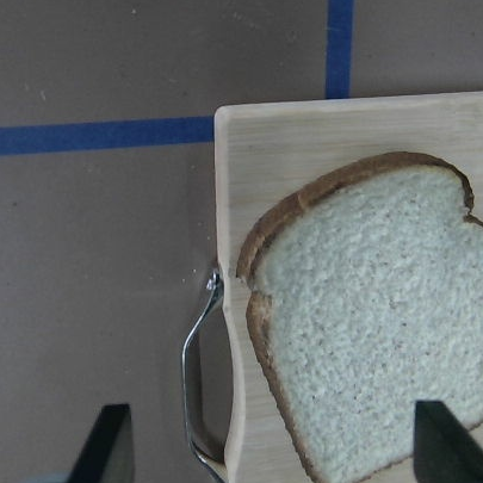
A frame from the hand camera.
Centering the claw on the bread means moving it 4.7cm to the right and 1.7cm up.
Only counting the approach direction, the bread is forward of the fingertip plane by 6.1cm.
